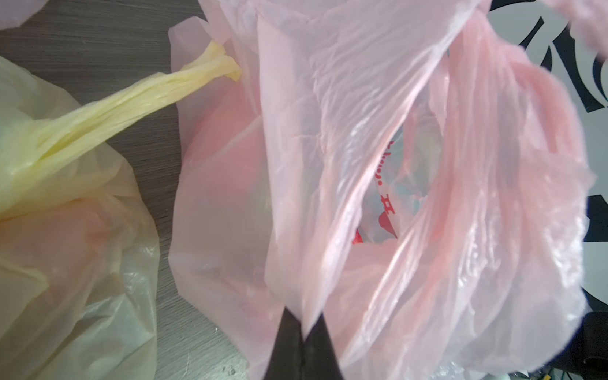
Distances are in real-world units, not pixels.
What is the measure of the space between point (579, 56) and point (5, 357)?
0.889m

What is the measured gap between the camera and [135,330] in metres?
0.159

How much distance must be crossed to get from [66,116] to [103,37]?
6.87 inches

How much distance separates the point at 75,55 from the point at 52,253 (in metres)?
0.179

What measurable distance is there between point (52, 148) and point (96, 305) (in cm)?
8.8

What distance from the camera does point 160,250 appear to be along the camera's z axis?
204 mm

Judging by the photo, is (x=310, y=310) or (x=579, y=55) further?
(x=579, y=55)

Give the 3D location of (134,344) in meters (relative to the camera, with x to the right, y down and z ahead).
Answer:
(-0.108, 0.091, 0.157)

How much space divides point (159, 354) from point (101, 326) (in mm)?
72

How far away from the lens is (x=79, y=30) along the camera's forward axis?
203 mm

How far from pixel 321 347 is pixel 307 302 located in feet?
0.043

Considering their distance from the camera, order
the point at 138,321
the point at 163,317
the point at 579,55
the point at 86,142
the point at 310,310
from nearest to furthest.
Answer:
the point at 310,310
the point at 86,142
the point at 138,321
the point at 163,317
the point at 579,55

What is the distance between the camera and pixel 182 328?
20.4 centimetres

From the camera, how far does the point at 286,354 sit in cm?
6.9

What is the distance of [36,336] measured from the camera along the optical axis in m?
0.108

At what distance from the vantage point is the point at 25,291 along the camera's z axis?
10.1cm

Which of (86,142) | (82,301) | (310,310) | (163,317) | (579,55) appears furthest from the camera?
(579,55)

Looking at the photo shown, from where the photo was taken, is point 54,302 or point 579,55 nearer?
point 54,302

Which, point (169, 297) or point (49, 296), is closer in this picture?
point (49, 296)

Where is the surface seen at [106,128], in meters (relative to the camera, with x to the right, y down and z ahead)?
(-0.090, -0.027, 0.107)

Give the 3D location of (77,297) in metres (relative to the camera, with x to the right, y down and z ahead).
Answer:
(-0.117, 0.051, 0.125)

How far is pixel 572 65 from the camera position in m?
0.538

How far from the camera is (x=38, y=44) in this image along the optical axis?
18.6cm
